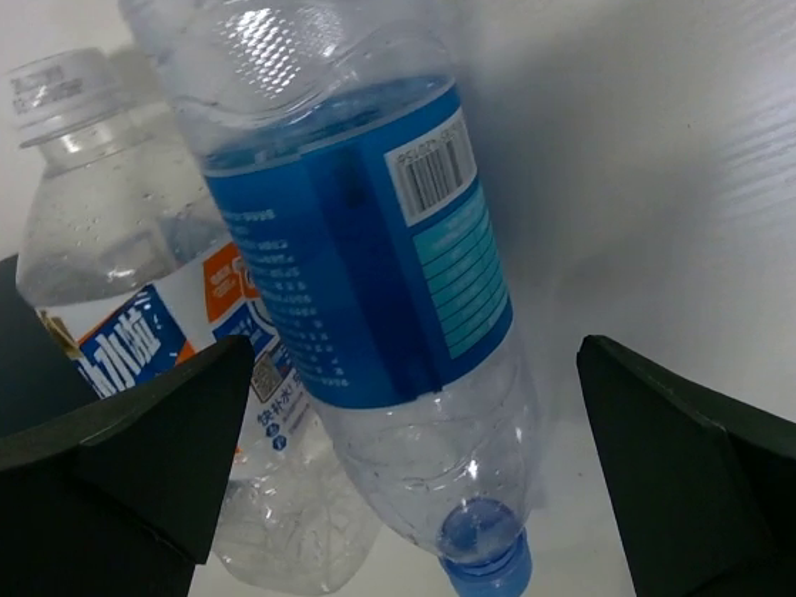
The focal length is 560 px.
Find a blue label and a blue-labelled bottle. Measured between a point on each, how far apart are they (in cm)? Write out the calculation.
Blue label: at (362, 234), depth ~ 11.3 cm
Blue-labelled bottle: at (286, 30), depth ~ 10.3 cm
Difference across the image ~ 3.9 cm
Depth difference = 11.3 - 10.3 = 1.0 cm
Total distance = sqrt(difference across the image**2 + depth difference**2) = sqrt(3.9**2 + 1.0**2) = 4.0 cm
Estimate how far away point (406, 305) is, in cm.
12.2
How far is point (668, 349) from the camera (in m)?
0.170
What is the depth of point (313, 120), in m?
0.106
